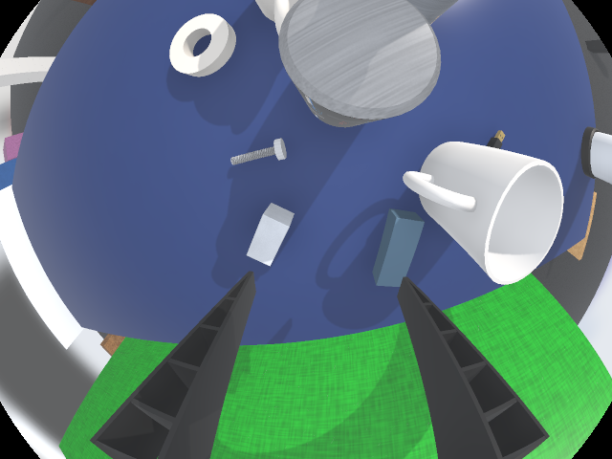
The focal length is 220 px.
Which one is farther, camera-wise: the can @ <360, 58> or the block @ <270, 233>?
the block
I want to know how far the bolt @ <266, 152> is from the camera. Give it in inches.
7.2 inches
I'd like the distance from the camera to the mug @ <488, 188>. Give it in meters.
0.095 meters
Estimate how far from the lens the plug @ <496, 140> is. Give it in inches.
6.0 inches
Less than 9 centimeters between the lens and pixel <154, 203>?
no
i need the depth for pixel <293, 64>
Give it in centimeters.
6.4 centimeters
